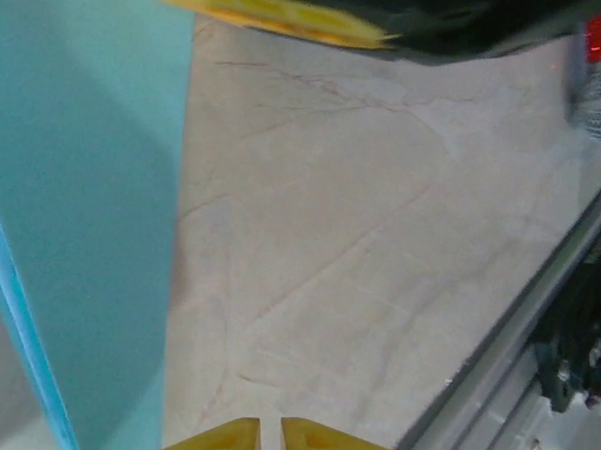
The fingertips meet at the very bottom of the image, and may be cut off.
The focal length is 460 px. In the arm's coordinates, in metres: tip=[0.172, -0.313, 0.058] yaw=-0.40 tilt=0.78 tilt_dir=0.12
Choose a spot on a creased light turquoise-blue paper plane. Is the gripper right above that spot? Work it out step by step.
Creased light turquoise-blue paper plane: pixel (54, 83)
Going straight down, the gripper lands at: (171, 389)
Gap right in the image ≈ -0.027 m
Gap up in the image ≈ 0.074 m
Image right, in the arm's axes = (cos(yaw), sin(yaw)) = (cos(-0.40), sin(-0.40)) = (0.921, -0.389)
Image up, in the arm's axes = (-sin(yaw), cos(yaw)) = (0.389, 0.921)
Move = gap right * image right + gap up * image up = -0.027 * (0.921, -0.389) + 0.074 * (0.389, 0.921) = (0.004, 0.079) m
Goal = tip + move = (0.172, -0.313) + (0.004, 0.079) = (0.176, -0.234) m
Distance to move = sqrt(0.004^2 + 0.079^2) = 0.079 m
Lined up (within 0.02 m)? 0.079 >= 0.02, so no
